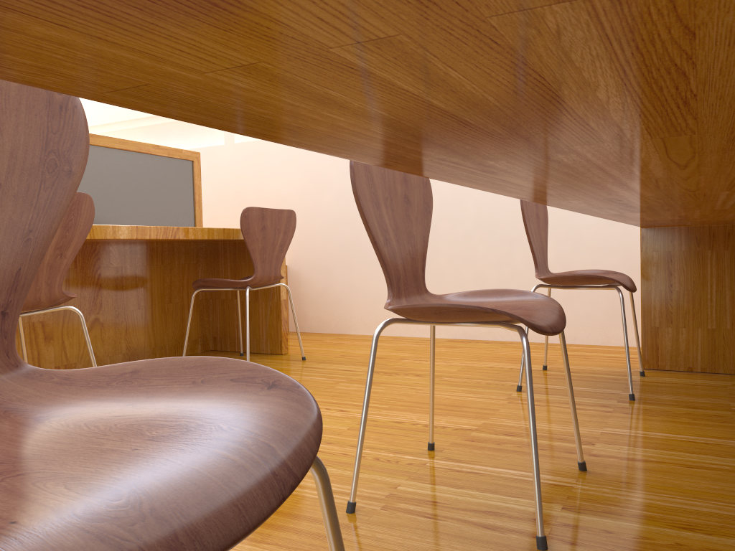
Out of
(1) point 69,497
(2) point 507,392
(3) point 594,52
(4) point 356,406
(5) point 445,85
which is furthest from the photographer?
(2) point 507,392

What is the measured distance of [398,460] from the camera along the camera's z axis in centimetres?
150

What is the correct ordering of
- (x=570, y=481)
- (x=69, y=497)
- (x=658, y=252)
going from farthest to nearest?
(x=658, y=252) → (x=570, y=481) → (x=69, y=497)

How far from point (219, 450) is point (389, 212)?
95 cm

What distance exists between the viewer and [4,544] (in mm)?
293

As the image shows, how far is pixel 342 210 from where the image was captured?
3.76 m

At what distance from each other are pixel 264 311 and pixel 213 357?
254 centimetres

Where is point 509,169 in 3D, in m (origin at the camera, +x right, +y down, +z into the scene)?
(0.11, -0.08, 0.50)

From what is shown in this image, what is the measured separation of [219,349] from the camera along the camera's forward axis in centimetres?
326

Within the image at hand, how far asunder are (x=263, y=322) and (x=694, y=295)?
1890 mm

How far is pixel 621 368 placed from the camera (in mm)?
2537

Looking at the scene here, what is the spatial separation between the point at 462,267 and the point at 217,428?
3.03m

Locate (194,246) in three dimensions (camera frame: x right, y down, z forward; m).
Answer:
(-0.87, -0.15, 3.18)

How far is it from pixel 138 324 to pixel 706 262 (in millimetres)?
2365

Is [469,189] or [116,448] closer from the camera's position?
[116,448]

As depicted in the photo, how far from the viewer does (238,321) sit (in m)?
3.04

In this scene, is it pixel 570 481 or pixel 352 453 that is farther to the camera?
pixel 352 453

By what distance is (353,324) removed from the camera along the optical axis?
3765 mm

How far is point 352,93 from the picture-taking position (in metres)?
0.24

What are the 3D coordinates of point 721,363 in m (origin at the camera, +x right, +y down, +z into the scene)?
(1.32, 0.33, 2.37)

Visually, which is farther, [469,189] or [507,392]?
[469,189]

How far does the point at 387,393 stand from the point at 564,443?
74cm

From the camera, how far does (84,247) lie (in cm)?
261
